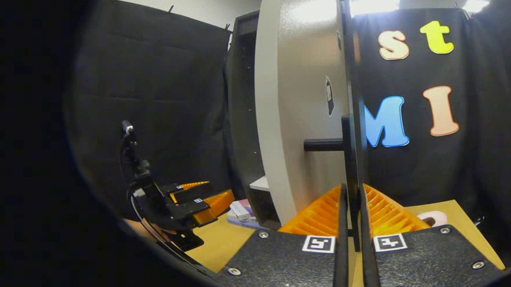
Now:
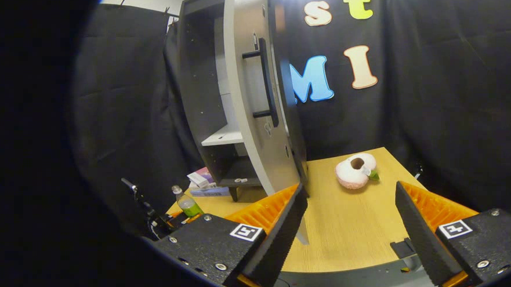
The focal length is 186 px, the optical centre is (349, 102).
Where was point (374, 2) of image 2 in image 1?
[454, 33]
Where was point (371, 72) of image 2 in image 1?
[452, 118]
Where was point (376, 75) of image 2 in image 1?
[457, 122]
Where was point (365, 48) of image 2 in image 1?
[447, 89]
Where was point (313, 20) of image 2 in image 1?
[389, 53]
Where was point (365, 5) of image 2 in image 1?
[445, 37]
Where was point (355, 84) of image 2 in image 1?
[433, 130]
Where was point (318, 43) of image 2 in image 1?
[394, 80]
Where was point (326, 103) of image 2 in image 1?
[400, 150]
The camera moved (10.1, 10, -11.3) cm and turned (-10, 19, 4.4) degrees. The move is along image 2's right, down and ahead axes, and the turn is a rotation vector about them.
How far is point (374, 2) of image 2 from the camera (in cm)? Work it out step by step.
Match in image 1: (454, 33)
Lens distortion: too large to triangulate
Depth ≈ 114.5 cm
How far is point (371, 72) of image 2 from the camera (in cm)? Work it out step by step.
Match in image 1: (452, 118)
Lens distortion: too large to triangulate
Depth ≈ 115.0 cm
